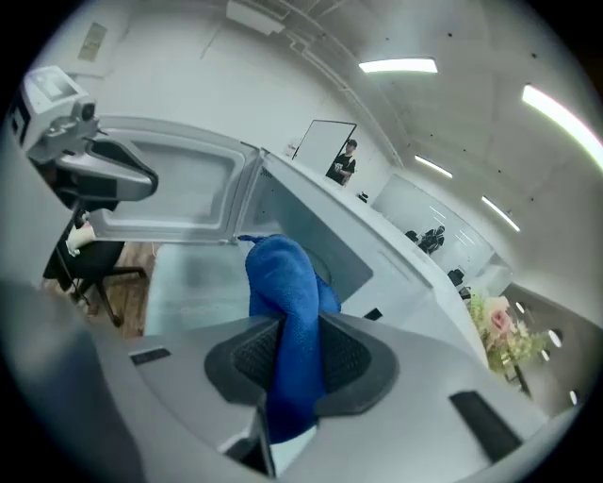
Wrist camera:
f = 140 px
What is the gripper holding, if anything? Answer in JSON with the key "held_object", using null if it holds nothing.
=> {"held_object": "blue cloth"}
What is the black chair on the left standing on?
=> On a wooden floor
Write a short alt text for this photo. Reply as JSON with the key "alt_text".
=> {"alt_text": "Fisheye view from a gripper holding a blue cloth beside an open white machine in a bright room with white walls"}
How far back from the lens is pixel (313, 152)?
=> 210.9 cm.
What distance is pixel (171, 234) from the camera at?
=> 25.5 cm.
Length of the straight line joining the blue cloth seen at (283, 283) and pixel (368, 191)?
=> 601.8 cm.
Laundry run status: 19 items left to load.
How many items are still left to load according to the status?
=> There are 19 items left to load.
